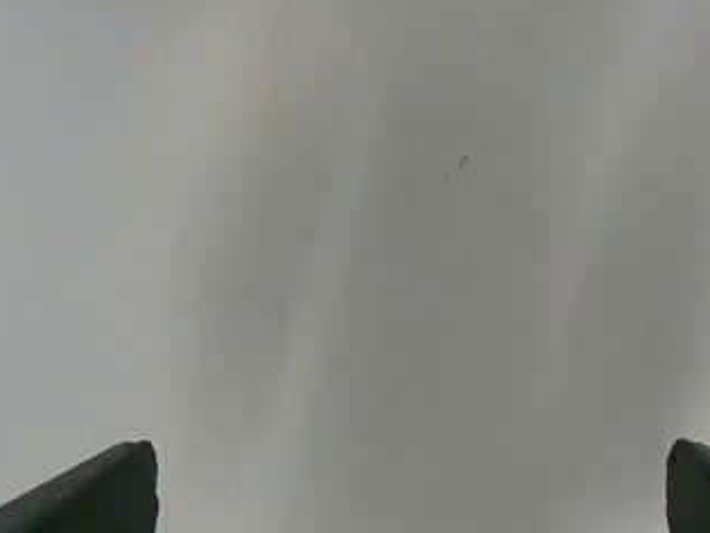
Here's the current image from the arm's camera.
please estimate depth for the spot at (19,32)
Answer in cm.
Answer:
It's roughly 31.9cm from the lens.
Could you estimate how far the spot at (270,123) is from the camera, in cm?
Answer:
28.8cm from the camera.
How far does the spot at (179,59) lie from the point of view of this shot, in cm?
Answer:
Roughly 30.0cm from the viewpoint.
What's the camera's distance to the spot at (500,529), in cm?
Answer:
25.4cm from the camera.
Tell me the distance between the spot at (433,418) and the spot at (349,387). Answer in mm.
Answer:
Around 28mm.
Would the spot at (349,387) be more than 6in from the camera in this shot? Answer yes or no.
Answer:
yes
